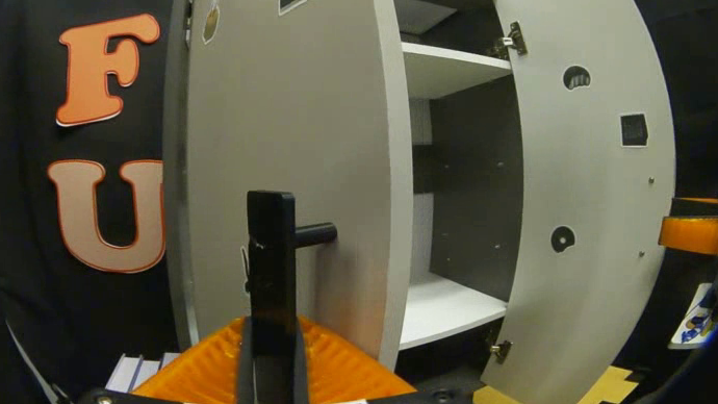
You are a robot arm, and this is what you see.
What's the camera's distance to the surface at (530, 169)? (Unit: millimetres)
503 mm
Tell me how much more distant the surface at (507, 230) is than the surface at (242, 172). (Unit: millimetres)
366 mm
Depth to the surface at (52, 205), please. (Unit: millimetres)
555 mm
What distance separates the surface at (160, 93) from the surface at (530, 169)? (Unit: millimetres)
806 mm
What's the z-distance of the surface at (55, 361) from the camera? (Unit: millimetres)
546 mm
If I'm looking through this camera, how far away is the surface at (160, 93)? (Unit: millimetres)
649 mm
